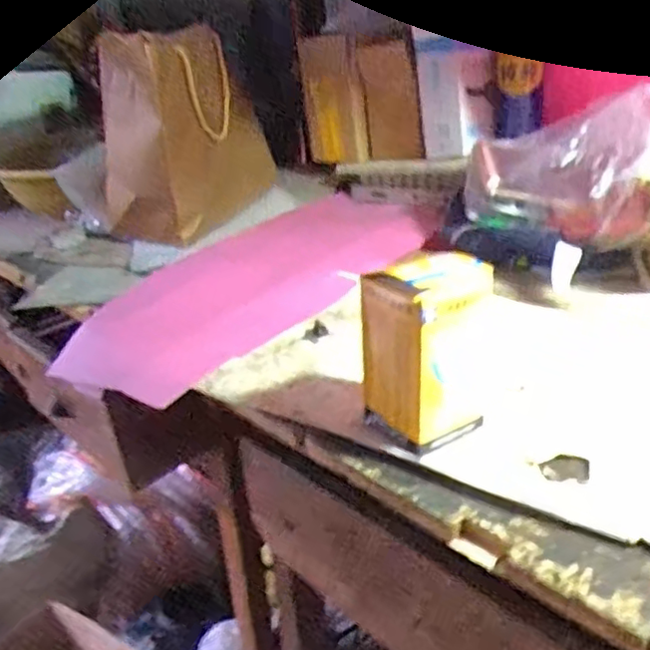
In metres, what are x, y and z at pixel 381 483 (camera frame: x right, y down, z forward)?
(0.038, 0.108, 0.441)

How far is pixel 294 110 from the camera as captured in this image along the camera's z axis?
1099 mm

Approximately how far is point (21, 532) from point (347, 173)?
856 millimetres

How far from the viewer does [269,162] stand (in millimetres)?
1087

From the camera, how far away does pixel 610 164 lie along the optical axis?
0.627 metres

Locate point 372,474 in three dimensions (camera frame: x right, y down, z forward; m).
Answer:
(0.033, 0.103, 0.447)

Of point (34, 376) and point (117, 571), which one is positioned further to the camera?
point (117, 571)

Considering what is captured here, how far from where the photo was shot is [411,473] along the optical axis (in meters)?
0.443

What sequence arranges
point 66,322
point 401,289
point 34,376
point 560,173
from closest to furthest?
point 401,289, point 560,173, point 66,322, point 34,376

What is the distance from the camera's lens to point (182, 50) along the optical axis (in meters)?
0.876

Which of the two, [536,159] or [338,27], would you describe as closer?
[536,159]

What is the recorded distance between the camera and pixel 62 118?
4.721 feet

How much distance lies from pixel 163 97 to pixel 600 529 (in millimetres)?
743

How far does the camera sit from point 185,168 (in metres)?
0.916

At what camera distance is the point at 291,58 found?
1.051 meters

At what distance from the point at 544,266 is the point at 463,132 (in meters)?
0.302

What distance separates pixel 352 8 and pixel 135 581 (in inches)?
45.44

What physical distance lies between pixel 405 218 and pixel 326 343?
30.2 centimetres

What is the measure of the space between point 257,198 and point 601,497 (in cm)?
79.7

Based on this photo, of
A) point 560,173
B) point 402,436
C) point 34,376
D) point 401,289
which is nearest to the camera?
point 401,289

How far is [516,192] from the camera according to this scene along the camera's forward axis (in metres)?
0.701

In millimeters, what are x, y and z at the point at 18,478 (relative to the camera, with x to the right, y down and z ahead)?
(-665, 332, 1398)

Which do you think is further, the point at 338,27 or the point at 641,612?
the point at 338,27
